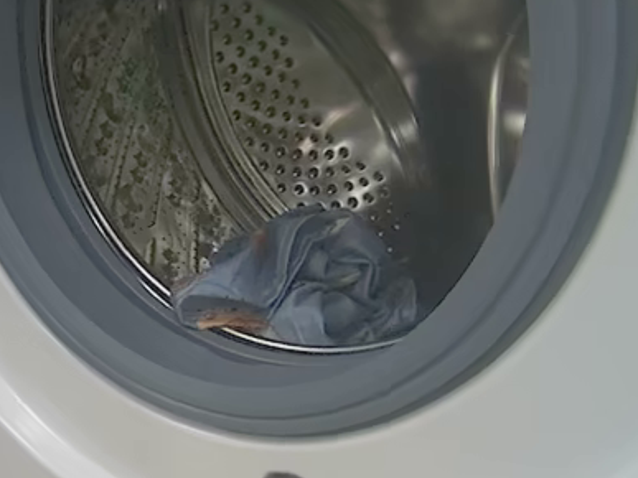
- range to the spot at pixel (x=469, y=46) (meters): 0.619
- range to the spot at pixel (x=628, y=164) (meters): 0.299
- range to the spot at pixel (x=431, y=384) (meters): 0.355
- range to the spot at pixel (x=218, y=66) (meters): 0.697
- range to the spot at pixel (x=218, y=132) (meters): 0.714
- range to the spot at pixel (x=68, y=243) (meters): 0.454
